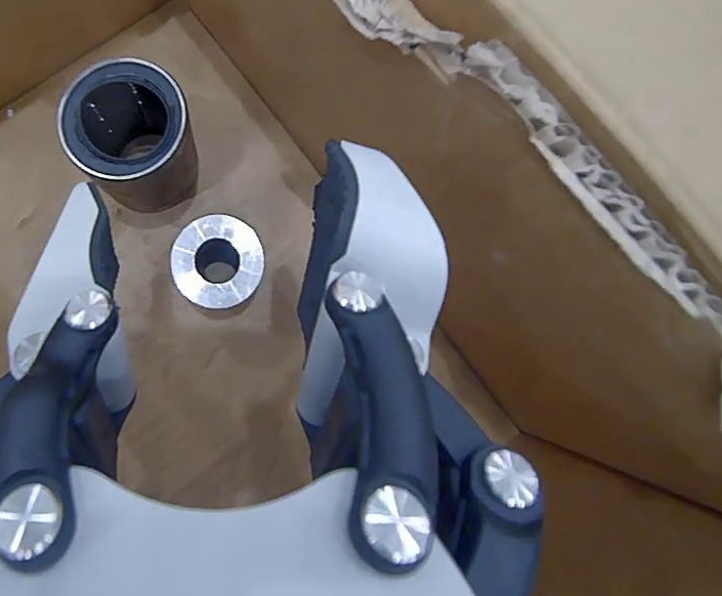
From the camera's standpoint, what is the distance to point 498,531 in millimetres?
79

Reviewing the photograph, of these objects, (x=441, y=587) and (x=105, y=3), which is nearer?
(x=441, y=587)

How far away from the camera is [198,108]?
235mm

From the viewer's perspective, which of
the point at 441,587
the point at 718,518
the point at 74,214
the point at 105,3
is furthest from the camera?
the point at 105,3

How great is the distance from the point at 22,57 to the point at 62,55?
24mm

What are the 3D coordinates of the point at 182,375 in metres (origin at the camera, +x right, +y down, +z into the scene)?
(-0.085, 0.038, 0.233)

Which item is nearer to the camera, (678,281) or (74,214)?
(74,214)

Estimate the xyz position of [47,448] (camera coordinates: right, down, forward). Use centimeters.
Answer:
(-4.3, 2.2, 6.5)

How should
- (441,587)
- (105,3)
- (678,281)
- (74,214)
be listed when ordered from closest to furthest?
1. (441,587)
2. (74,214)
3. (678,281)
4. (105,3)

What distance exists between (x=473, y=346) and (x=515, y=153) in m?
0.131

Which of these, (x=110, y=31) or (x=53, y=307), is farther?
(x=110, y=31)

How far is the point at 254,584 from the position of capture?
5.9 cm

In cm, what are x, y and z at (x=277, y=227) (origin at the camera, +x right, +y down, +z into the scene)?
(-4.2, -3.4, 24.4)

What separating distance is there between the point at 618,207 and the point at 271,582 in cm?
9.9

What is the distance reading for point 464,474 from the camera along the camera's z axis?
86 millimetres

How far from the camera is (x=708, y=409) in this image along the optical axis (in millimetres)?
137

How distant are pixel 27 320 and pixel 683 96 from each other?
0.136m

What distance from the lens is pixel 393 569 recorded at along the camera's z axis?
63 mm

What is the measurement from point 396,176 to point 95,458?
7.9cm

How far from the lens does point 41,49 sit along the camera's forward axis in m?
0.191

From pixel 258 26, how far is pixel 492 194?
0.395ft

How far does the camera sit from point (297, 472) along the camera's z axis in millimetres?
244

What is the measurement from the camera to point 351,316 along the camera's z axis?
85mm
